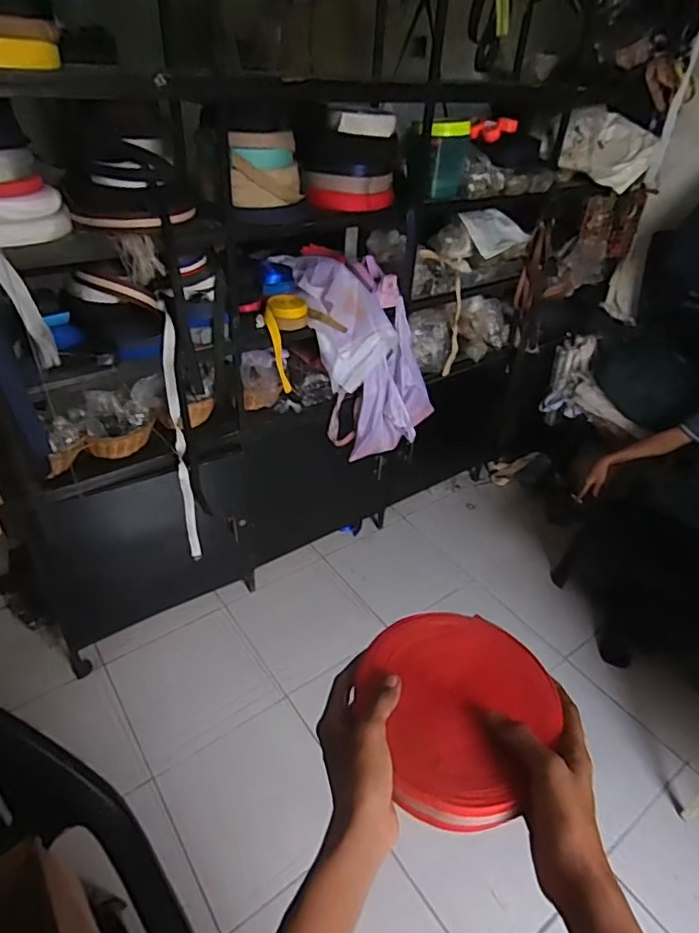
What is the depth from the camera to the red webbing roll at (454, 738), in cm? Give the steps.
Opposite edges: (458, 613), (458, 833)
True span across the line of sight ≈ 18.4 cm
Span in the image = 833 - 613 = 220 px
Focal length ≈ 560 px
Distance = focal length · true span / span in the image = 560 · 18.4 / 220 = 46.8 cm
